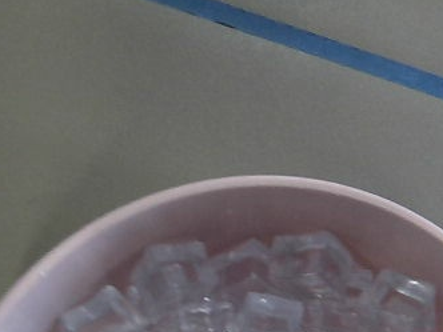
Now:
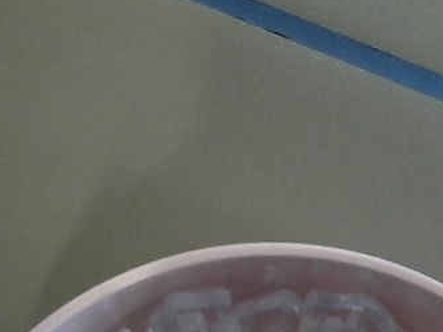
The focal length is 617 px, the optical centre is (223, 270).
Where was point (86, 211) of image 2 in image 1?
[60, 193]
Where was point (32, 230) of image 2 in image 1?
[10, 214]
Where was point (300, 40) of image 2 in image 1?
[245, 29]
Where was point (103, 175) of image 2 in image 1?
[74, 159]
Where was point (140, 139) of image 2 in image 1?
[107, 124]
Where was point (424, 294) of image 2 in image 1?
[374, 212]
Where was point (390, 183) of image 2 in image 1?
[336, 150]
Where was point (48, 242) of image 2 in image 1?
[26, 224]
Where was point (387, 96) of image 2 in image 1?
[326, 74]
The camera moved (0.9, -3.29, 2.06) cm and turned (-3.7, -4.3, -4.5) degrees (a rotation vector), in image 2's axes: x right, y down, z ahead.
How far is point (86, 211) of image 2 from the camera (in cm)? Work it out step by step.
Same point in image 1: (60, 193)
Lens distortion: small
With the camera's turn undone = (60, 193) rotated by (3.7, 4.3, 4.5) degrees = (115, 143)
Shift in y = 143 - 211 = -68 px
Pixels from centre = 143 - 270 = -127 px
Depth = (focal length × move down - pixels from centre × move ahead) / shift = (617 × (-3.29) - (-127) × 2.06) / (-68) = (-2029.93 - (-261.62)) / (-68) = -1768.31 / (-68) = 26.0 cm
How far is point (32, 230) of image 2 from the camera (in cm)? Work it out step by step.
Same point in image 1: (10, 214)
Lens distortion: small
With the camera's turn undone = (10, 214) rotated by (3.7, 4.3, 4.5) degrees = (65, 161)
Shift in y = 161 - 230 = -69 px
Pixels from centre = 161 - 270 = -109 px
Depth = (focal length × move down - pixels from centre × move ahead) / shift = (617 × (-3.29) - (-109) × 2.06) / (-69) = (-2029.93 - (-224.54)) / (-69) = -1805.39 / (-69) = 26.2 cm
